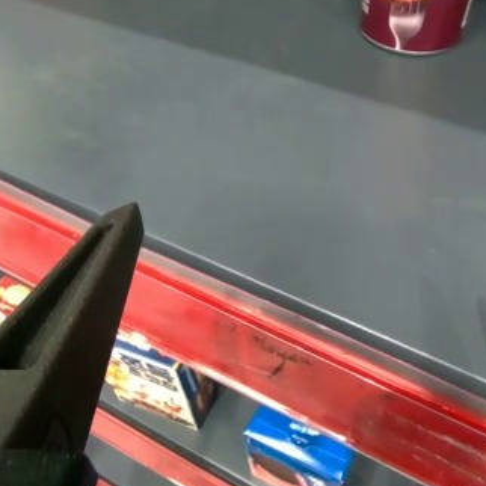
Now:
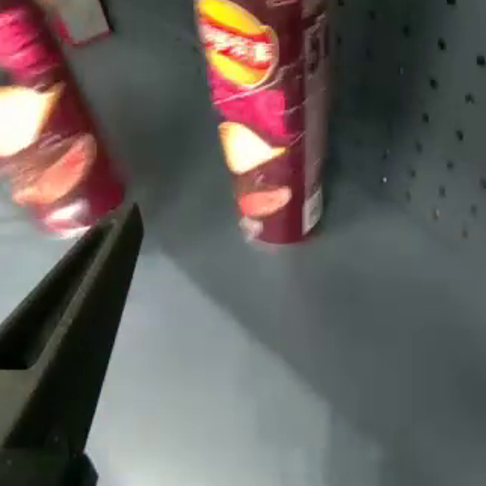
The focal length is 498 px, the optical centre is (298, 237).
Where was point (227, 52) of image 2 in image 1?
out of view
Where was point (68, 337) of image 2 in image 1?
on the gripper
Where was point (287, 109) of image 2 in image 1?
out of view
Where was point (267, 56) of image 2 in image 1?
out of view
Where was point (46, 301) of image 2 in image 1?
on the gripper
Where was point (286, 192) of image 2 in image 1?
out of view
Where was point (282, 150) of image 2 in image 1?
out of view
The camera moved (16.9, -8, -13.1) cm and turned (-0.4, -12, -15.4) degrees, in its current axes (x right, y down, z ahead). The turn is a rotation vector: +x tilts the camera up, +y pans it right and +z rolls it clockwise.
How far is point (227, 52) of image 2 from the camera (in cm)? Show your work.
Same point in image 1: out of view, so can't triangulate
Depth ≈ 25.3 cm
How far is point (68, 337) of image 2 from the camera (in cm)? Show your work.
Same point in image 1: it moves with the camera, so can't triangulate
Depth ≈ 8.2 cm
